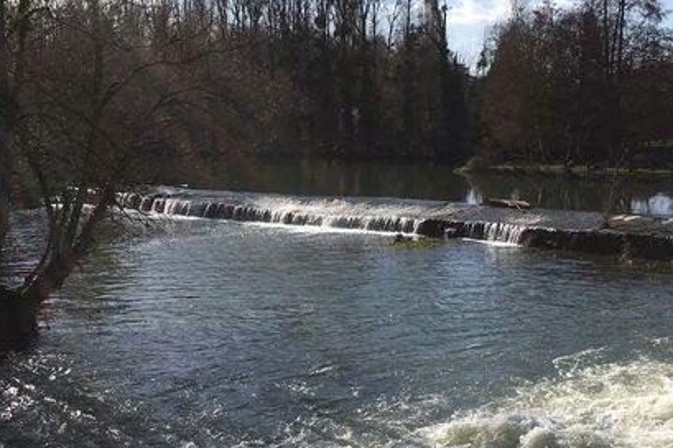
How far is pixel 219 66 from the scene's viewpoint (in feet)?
41.4

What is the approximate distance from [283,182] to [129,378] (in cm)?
3030

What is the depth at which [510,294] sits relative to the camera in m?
16.4

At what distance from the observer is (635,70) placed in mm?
47093

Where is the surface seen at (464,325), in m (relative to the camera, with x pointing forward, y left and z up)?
(13.86, -1.92, -1.52)

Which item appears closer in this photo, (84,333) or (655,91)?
(84,333)

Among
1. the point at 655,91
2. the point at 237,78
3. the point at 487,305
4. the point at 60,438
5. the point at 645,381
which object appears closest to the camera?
the point at 60,438

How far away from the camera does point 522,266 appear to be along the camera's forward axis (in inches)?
773

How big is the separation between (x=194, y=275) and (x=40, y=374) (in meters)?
7.27

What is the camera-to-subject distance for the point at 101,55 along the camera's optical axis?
1137cm

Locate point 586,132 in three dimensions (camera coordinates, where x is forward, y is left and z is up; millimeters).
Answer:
(46434, -12500, 4573)

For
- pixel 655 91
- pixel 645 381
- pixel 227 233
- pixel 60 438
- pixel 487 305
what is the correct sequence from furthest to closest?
pixel 655 91 → pixel 227 233 → pixel 487 305 → pixel 645 381 → pixel 60 438

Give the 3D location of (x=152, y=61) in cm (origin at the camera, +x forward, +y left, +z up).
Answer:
(1173, 238, 209)

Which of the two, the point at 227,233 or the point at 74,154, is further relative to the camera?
the point at 227,233

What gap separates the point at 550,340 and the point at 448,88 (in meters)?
42.9

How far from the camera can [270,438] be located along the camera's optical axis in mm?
8825

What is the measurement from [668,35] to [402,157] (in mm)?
17143

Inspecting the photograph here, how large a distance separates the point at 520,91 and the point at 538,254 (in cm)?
2513

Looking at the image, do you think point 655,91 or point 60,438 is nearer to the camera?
point 60,438

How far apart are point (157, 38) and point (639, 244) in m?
12.9

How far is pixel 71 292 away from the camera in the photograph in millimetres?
15892

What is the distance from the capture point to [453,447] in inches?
337

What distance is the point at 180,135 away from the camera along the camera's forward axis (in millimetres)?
12854
